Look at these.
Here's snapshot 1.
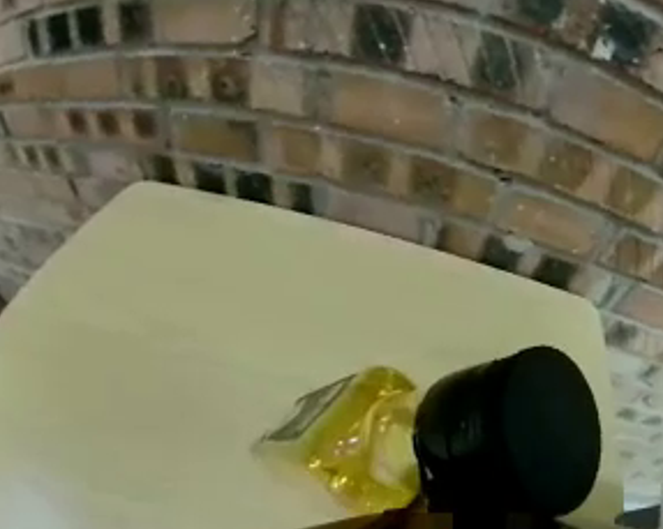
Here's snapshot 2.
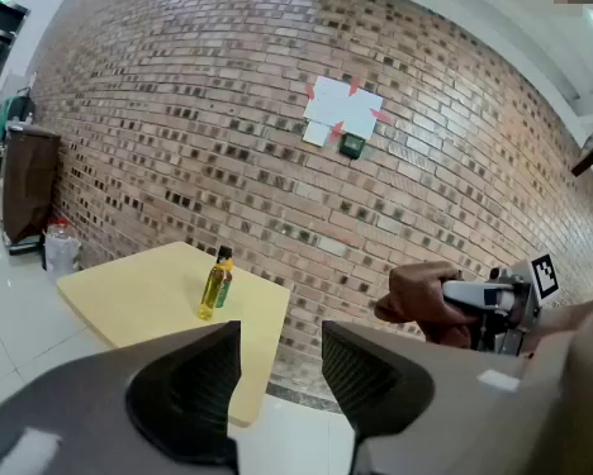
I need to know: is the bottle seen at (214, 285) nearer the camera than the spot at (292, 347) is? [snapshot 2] yes
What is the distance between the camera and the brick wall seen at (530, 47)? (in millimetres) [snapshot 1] Estimated at 234 mm.
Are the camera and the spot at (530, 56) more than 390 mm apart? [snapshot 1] no
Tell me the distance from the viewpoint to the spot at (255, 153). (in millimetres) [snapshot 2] 777 mm from the camera.
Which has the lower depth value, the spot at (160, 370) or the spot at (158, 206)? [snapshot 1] Should be the spot at (160, 370).
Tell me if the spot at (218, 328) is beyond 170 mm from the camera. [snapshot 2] no
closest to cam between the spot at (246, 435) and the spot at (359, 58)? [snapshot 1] The nearer one is the spot at (246, 435).
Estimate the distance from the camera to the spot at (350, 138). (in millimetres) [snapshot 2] The spot at (350, 138) sits about 731 mm away.
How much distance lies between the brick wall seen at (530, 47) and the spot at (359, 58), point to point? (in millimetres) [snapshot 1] Roughly 139 mm.
